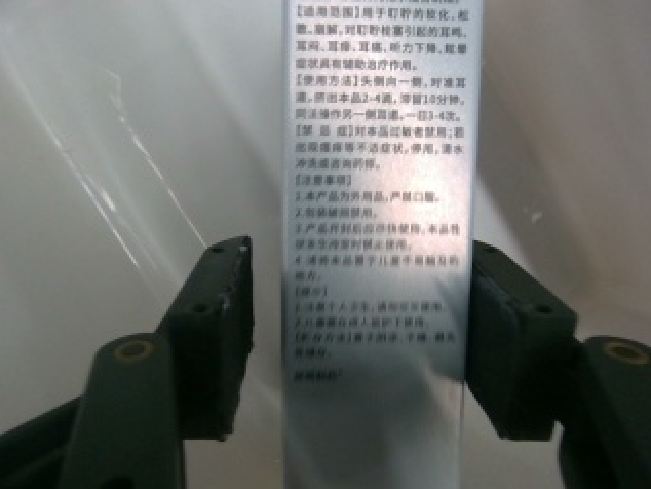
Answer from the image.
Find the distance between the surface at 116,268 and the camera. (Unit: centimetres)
17.3 centimetres
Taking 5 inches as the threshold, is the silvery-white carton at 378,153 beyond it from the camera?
no
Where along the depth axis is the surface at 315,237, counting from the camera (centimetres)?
8.1 centimetres
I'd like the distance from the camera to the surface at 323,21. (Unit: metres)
0.079 metres
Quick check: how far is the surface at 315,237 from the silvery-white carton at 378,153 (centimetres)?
1.9 centimetres
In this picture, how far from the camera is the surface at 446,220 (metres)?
0.083 metres
